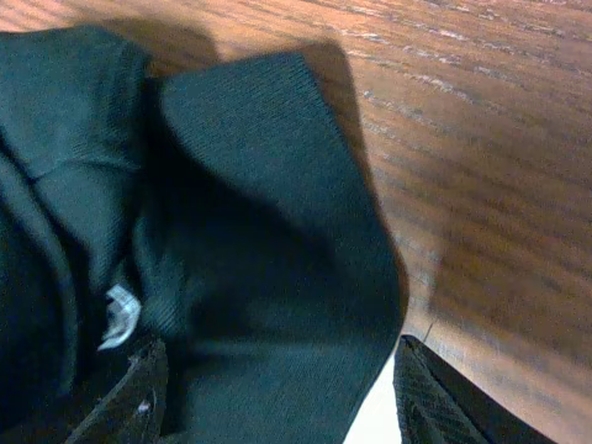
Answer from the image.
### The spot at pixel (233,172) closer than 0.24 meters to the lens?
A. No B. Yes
B

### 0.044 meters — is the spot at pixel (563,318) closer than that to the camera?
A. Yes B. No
B

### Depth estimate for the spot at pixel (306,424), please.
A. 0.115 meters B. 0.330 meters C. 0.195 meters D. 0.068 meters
A

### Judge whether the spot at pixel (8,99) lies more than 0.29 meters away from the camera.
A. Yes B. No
B

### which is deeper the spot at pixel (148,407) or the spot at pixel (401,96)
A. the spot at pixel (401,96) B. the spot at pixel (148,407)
A

